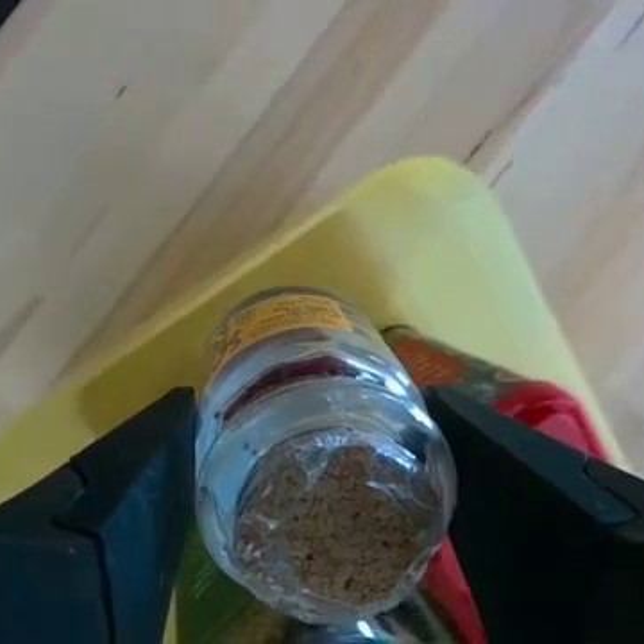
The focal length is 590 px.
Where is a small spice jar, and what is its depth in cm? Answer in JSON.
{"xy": [324, 462], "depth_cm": 7.6}
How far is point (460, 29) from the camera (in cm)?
18.6
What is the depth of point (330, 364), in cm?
9.1
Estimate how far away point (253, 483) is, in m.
0.08
